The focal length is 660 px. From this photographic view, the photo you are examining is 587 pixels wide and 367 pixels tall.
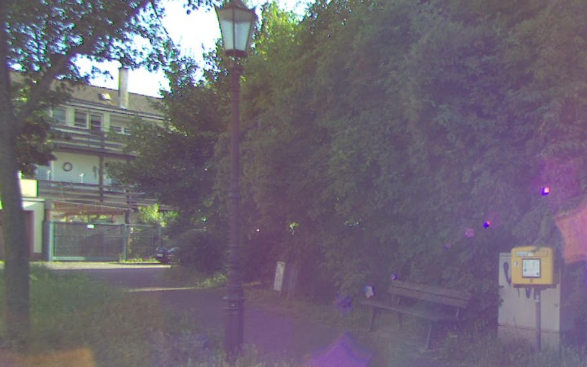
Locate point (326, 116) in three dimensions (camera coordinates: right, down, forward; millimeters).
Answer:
(600, -1111, 11592)

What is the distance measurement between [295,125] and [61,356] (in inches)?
232

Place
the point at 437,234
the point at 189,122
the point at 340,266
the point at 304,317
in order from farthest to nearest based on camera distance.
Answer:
the point at 189,122 → the point at 340,266 → the point at 304,317 → the point at 437,234

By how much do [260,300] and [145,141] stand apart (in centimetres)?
836

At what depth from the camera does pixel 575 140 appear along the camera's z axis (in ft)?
23.8

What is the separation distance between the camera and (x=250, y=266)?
15.9 m

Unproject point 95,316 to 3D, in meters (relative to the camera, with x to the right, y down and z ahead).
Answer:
(-2.75, 1.83, 9.86)

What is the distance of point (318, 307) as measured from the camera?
1240 cm

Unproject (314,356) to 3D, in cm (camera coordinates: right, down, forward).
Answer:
(26, 215, 841)

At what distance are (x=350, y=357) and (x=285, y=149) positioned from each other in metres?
4.99

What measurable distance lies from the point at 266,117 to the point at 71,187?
2710 centimetres

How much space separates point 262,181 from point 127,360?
17.5 feet

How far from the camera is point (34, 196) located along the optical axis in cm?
3016

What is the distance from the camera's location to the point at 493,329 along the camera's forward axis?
30.4 ft

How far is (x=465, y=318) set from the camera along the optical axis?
9.63m

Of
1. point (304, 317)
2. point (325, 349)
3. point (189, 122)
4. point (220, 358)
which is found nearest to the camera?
point (220, 358)

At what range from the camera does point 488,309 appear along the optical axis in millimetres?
8864

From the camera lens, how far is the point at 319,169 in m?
11.9

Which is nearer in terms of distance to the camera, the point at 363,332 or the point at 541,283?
the point at 541,283

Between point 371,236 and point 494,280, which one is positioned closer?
point 494,280

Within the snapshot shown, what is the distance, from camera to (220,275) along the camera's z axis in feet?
57.8

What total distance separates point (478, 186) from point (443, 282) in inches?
70.3

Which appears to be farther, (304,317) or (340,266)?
(340,266)
